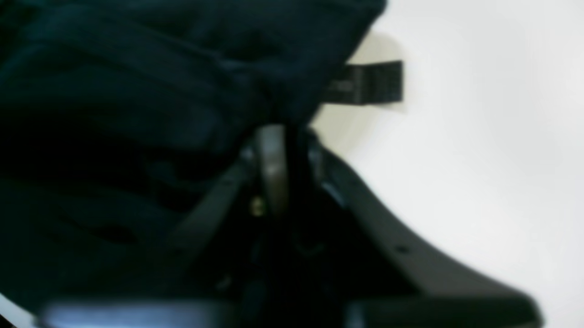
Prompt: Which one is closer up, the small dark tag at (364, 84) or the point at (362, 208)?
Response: The point at (362, 208)

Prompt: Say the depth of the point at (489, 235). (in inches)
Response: About 4.5 in

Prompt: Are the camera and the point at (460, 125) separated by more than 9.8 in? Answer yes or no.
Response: No

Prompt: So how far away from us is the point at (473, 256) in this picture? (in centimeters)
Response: About 11.5 cm

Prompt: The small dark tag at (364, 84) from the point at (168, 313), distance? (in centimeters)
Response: About 11.8 cm

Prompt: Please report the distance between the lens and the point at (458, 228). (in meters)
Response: About 0.116 m

